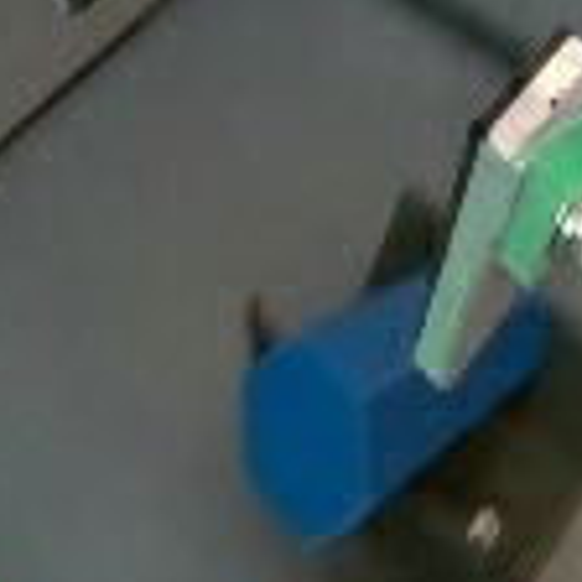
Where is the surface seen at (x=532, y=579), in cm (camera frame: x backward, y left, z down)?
(-33.8, -9.6, 8.7)

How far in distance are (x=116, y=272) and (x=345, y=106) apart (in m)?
0.148

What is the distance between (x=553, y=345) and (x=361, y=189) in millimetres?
125

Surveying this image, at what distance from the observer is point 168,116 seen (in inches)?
18.53

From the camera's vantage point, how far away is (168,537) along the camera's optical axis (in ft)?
1.164

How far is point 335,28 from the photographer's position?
0.497 meters

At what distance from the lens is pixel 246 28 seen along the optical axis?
0.501 metres

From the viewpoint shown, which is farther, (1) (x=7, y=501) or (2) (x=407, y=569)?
(1) (x=7, y=501)

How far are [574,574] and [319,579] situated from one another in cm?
10.3

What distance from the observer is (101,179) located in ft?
1.481

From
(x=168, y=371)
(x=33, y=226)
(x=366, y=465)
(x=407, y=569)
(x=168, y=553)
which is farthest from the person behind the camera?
(x=33, y=226)

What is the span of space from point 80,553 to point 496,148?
0.944ft

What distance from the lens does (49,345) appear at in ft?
1.319

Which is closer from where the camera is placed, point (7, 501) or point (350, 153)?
point (7, 501)

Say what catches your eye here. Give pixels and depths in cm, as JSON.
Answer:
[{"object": "bar", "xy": [387, 392], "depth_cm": 24.5}, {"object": "fixture", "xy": [543, 506], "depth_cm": 35.0}]

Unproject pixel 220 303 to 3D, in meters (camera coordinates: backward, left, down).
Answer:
(-0.410, 0.036, 0.005)

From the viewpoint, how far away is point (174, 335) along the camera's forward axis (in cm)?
40.2

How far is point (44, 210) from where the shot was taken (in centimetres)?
44.2
